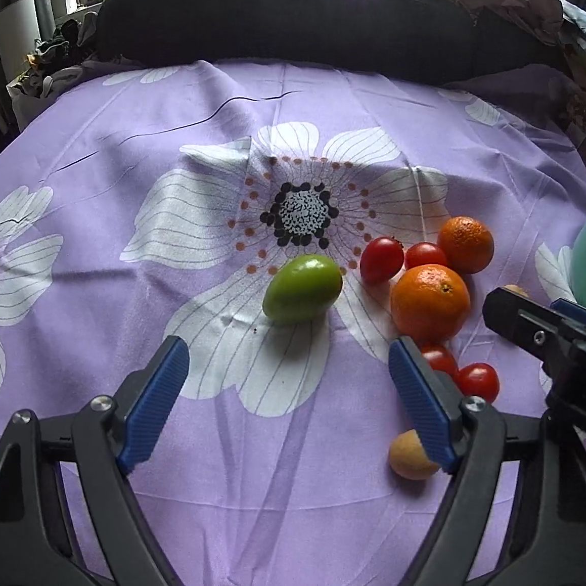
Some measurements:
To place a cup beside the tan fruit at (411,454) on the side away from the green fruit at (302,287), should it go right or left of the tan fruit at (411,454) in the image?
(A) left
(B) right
(B) right
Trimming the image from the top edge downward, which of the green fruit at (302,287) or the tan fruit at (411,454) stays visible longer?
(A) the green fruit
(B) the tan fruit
(B) the tan fruit
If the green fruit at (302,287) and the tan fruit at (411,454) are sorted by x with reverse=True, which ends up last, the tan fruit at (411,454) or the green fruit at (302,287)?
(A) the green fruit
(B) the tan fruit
(A) the green fruit
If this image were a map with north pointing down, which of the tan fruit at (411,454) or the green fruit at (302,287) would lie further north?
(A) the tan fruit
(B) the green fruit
(A) the tan fruit
